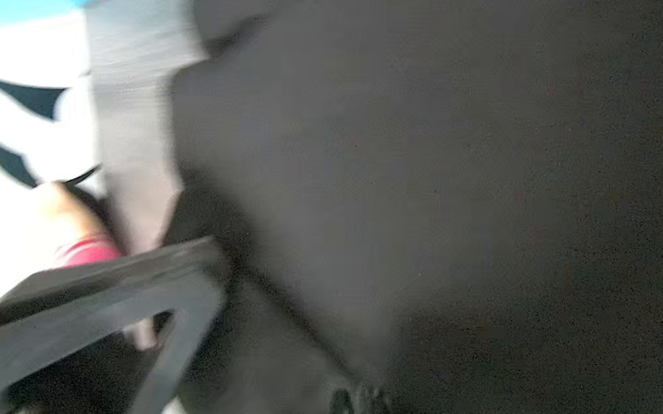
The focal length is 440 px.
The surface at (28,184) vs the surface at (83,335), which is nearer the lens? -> the surface at (83,335)
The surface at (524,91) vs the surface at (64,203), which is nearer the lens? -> the surface at (524,91)
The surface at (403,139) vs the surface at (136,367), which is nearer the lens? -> the surface at (403,139)
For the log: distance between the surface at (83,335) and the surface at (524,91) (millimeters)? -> about 136 mm
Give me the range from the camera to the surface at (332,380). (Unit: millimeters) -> about 151 mm
